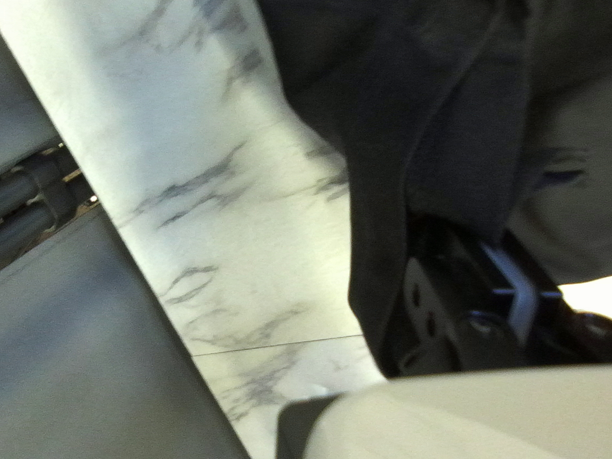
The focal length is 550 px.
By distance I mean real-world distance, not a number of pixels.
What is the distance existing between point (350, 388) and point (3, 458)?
21.8 centimetres

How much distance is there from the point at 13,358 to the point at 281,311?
6.65 inches

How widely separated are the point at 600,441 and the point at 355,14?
15.4 centimetres

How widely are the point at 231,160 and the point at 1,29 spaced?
0.543ft

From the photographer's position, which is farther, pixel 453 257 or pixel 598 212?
pixel 598 212

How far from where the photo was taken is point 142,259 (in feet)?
1.25

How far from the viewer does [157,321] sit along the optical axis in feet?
1.36

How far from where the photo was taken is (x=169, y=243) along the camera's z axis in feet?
1.20

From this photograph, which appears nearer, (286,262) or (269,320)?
(286,262)

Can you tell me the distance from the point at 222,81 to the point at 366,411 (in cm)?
24.8

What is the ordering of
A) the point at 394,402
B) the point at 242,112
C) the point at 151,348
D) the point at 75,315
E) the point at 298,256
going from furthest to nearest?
the point at 151,348
the point at 75,315
the point at 298,256
the point at 242,112
the point at 394,402

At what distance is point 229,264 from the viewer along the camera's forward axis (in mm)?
356

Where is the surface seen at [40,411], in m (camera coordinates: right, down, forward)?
(-0.165, 0.113, 0.328)

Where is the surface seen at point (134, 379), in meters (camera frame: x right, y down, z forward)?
(-0.125, 0.109, 0.393)

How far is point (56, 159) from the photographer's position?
0.36 metres

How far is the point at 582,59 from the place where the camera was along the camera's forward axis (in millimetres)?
222

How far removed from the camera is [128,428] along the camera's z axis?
379 mm

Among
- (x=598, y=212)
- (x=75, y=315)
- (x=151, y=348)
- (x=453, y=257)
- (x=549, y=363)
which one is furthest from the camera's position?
(x=151, y=348)

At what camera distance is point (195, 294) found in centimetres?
37.9

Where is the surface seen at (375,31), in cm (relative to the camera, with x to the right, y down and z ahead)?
(2.2, -6.5, 19.2)

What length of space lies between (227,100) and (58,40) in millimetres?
112

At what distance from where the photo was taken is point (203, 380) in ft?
1.42

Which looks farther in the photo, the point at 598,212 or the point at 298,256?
the point at 298,256
